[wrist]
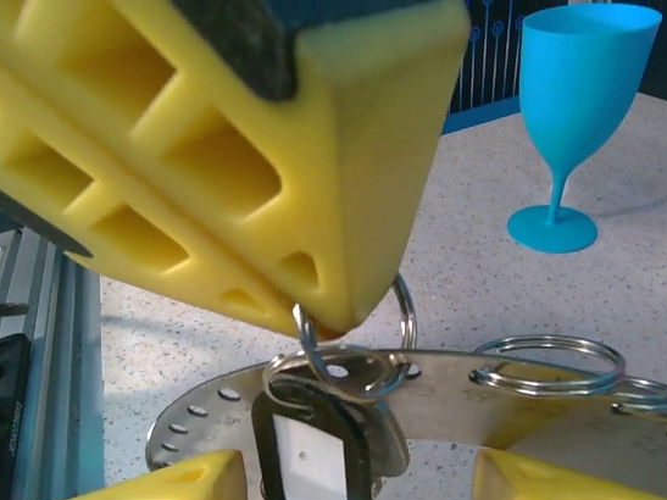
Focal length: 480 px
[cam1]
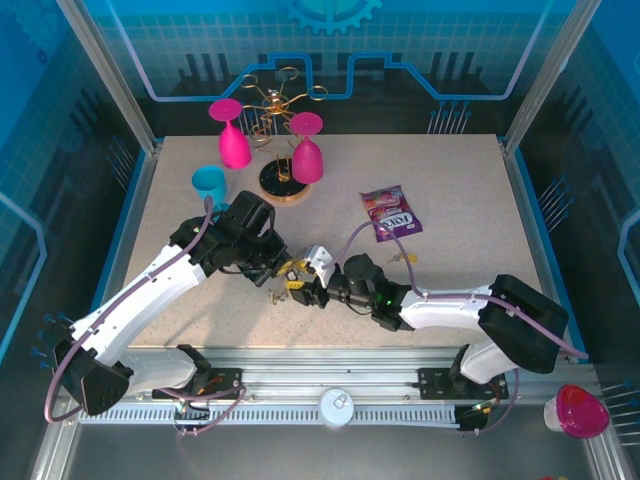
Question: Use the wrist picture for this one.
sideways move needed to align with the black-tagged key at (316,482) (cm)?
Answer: left by 0.8

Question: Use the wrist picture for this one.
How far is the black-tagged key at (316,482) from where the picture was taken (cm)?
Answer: 9.5

